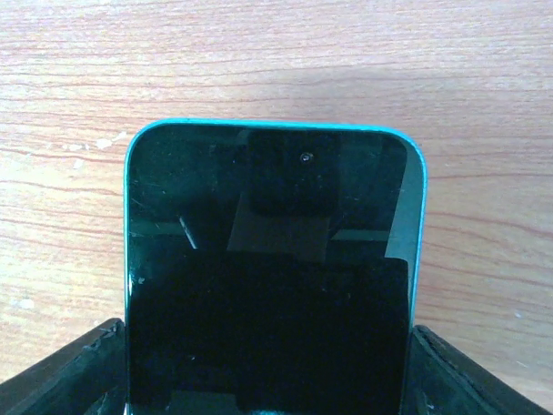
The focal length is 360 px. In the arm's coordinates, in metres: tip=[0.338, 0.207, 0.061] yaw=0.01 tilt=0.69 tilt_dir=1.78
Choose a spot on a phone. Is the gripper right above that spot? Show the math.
Phone: at (273, 234)
Spot straight below the gripper: (267, 337)
Offset right in the picture ≈ 0.004 m
Offset up in the picture ≈ 0.026 m
Picture right, in the arm's axes = (cos(yaw), sin(yaw)) = (cos(0.01), sin(0.01)) = (1.000, 0.010)
Picture up, in the arm's axes = (-sin(yaw), cos(yaw)) = (-0.010, 1.000)
Move = offset right × picture right + offset up × picture up = 0.004 × (1.000, 0.010) + 0.026 × (-0.010, 1.000) = (0.004, 0.026) m
Goal = tip + move = (0.338, 0.207) + (0.004, 0.026) = (0.342, 0.233) m
Distance to move = √(0.004² + 0.026²) = 0.026 m
Lined up (within 0.02 m)? 0.026 ≥ 0.02, so no
